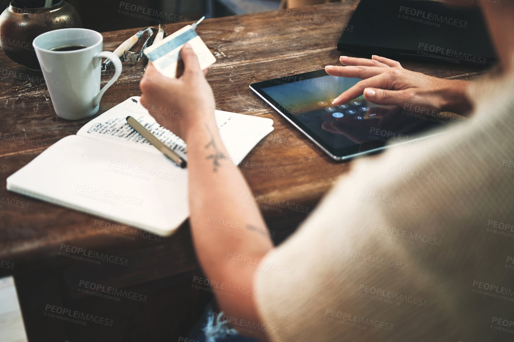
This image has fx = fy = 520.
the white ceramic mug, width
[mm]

81 mm

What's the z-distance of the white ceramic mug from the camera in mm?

542 mm

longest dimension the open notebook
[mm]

250 mm

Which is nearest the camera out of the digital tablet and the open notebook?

the open notebook

